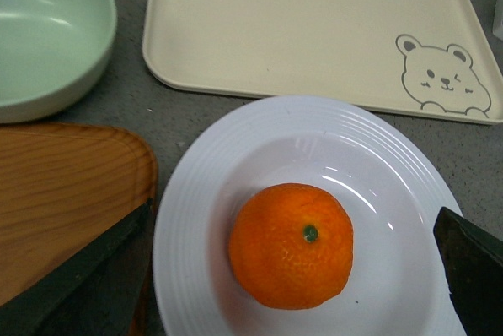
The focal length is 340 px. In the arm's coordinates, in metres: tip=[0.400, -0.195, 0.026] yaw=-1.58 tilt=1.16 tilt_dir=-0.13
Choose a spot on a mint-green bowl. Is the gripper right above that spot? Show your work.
Mint-green bowl: pixel (40, 33)
Where the gripper would land: (224, 300)
Gap right in the image ≈ -0.155 m
Gap up in the image ≈ 0.177 m
Image right, in the arm's axes = (cos(yaw), sin(yaw)) = (cos(-1.58), sin(-1.58)) = (-0.009, -1.000)
Image up, in the arm's axes = (-sin(yaw), cos(yaw)) = (1.000, -0.009)
Move = gap right × image right + gap up × image up = -0.155 × (-0.009, -1.000) + 0.177 × (1.000, -0.009) = (0.178, 0.153) m
Target = tip + move = (0.400, -0.195) + (0.178, 0.153) = (0.578, -0.042) m
Distance to move = √(0.178² + 0.153²) = 0.235 m
Lined up (within 0.02 m)? 0.235 ≥ 0.02, so no
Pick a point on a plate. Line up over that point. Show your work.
Plate: pixel (387, 195)
Where the gripper would land: (224, 300)
Gap right in the image ≈ 0.120 m
Gap up in the image ≈ 0.083 m
Image right, in the arm's axes = (cos(yaw), sin(yaw)) = (cos(-1.58), sin(-1.58)) = (-0.009, -1.000)
Image up, in the arm's axes = (-sin(yaw), cos(yaw)) = (1.000, -0.009)
Move = gap right × image right + gap up × image up = 0.120 × (-0.009, -1.000) + 0.083 × (1.000, -0.009) = (0.082, -0.121) m
Target = tip + move = (0.400, -0.195) + (0.082, -0.121) = (0.482, -0.316) m
Distance to move = √(0.082² + (-0.121)²) = 0.146 m
Lined up to begin with (within 0.02 m)? 0.146 ≥ 0.02, so no
